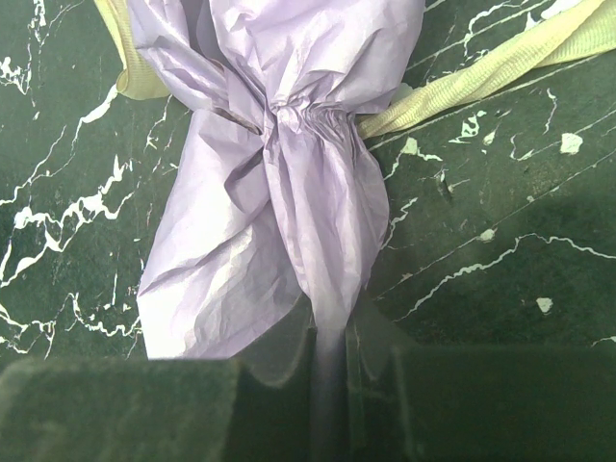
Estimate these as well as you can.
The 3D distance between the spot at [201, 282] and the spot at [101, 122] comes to 14.7 cm.
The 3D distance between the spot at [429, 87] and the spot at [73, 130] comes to 20.5 cm.
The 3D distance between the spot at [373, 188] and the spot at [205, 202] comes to 5.2 cm.
